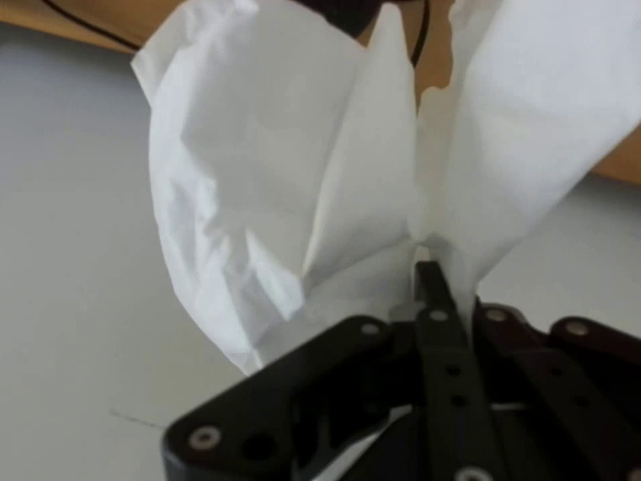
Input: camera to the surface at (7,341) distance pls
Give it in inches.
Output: It's 12.5 in away.
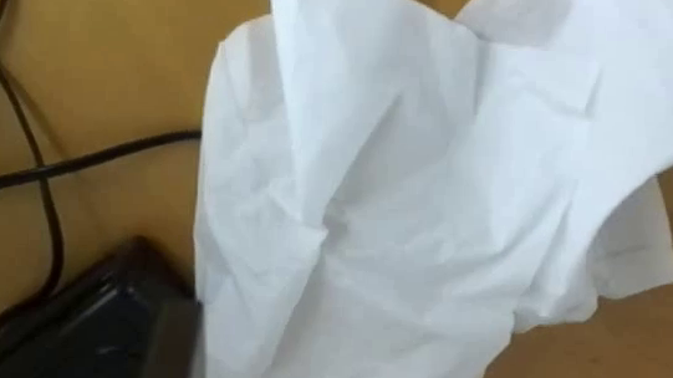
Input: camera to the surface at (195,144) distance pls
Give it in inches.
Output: It's 14.3 in away.
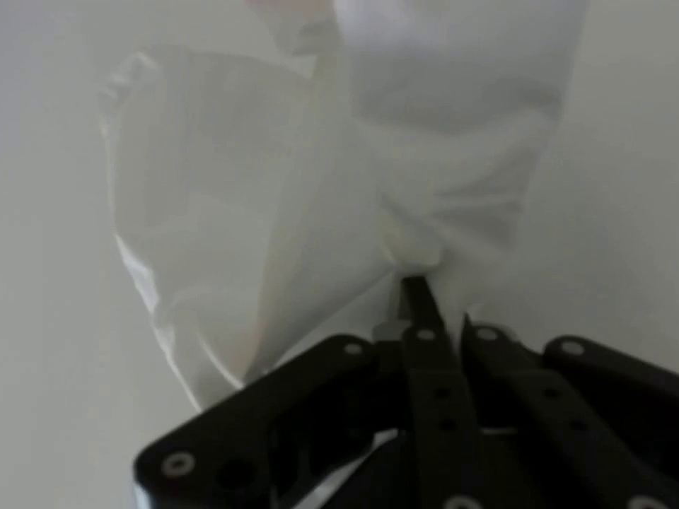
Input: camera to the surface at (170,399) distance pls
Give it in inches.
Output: It's 9.1 in away.
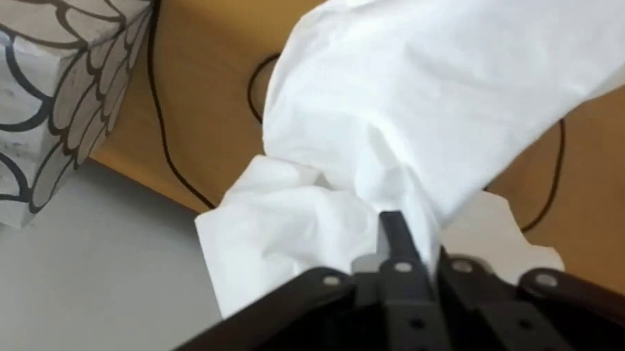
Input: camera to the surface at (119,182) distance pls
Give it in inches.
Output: It's 16.5 in away.
